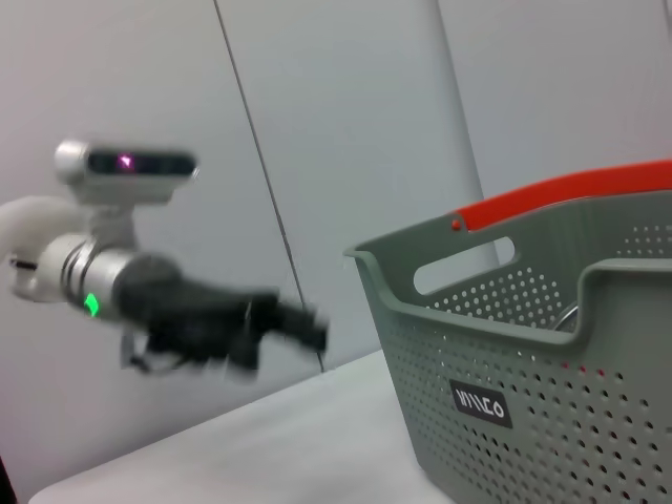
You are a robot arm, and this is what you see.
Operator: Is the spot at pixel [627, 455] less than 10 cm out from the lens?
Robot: no
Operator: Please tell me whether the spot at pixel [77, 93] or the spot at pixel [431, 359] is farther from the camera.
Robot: the spot at pixel [77, 93]
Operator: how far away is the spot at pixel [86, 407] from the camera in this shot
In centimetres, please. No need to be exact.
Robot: 80 cm
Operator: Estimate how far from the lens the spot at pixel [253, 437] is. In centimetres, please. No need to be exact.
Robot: 72 cm
